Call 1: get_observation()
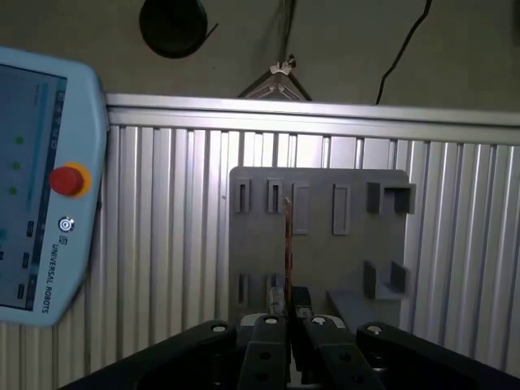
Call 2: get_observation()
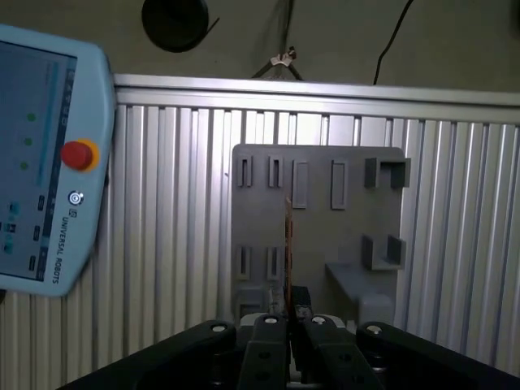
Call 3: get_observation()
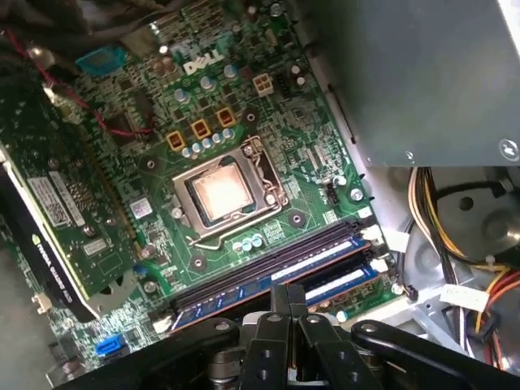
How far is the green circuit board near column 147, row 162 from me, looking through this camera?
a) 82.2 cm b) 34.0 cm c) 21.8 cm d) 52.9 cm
c
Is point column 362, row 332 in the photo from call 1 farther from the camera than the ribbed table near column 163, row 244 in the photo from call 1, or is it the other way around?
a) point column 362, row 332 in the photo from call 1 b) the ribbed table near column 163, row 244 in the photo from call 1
b
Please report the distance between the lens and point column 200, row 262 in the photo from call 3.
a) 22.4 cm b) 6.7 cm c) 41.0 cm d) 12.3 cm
a
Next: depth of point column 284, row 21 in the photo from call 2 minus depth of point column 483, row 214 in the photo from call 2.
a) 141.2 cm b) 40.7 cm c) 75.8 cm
c
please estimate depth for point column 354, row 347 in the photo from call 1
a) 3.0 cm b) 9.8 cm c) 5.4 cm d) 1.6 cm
b
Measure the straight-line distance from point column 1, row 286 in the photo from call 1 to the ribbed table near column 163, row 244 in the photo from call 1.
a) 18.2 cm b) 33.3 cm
a
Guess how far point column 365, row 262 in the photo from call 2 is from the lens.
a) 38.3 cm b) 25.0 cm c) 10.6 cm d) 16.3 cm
a
